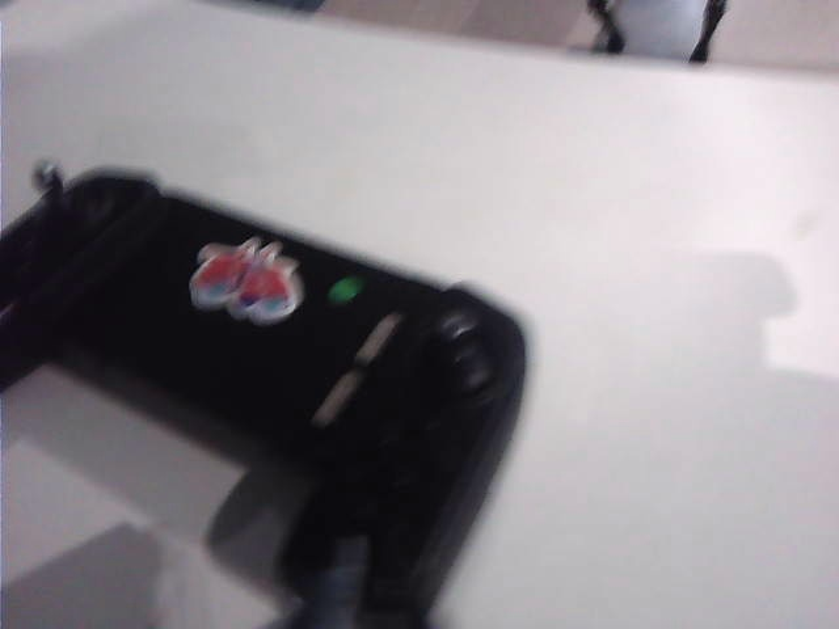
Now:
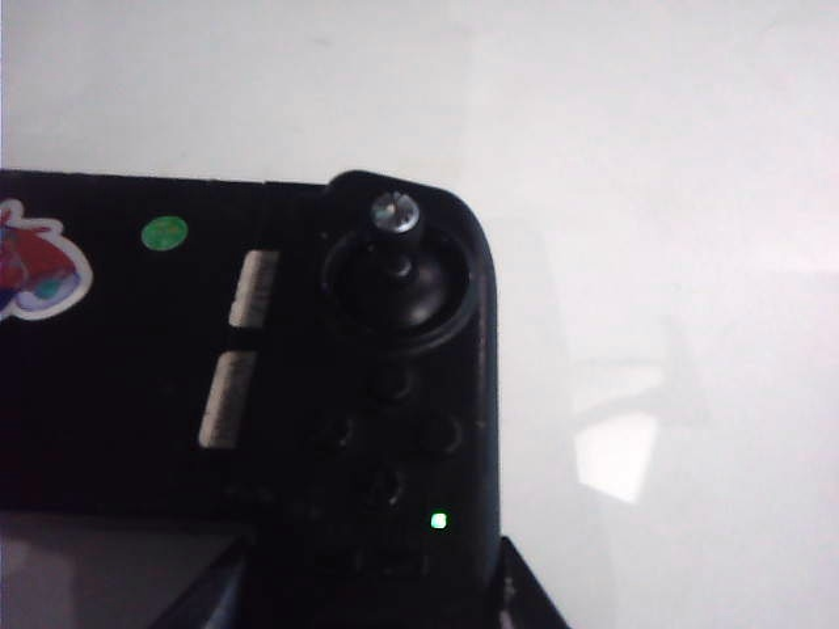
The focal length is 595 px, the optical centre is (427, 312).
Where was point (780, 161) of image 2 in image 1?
[527, 156]
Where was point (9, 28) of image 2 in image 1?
out of view
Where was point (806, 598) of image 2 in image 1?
[609, 386]
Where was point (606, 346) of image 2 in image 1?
hidden
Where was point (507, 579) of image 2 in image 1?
on the gripper
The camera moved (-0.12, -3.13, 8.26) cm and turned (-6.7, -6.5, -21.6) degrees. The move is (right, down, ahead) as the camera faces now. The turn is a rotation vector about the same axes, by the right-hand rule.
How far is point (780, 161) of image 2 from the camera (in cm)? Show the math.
Same point in image 1: (527, 156)
Lens distortion: small
Without the rotation = (527, 156) rotated by (6.7, 6.5, 21.6) degrees = (669, 139)
Shift in x = 669 - 780 = -111 px
Pixels from centre = 669 - 427 = 242 px
Depth = (focal length × move right - pixels from centre × move ahead) / shift = (595 × (-0.12) - 242 × 8.26) / (-111) = (-71.4 - 1998.92) / (-111) = -2070.32 / (-111) = 18.7 cm
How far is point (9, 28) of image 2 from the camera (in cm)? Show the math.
Same point in image 1: out of view, so can't triangulate
Depth by eye ≈ 22.2 cm
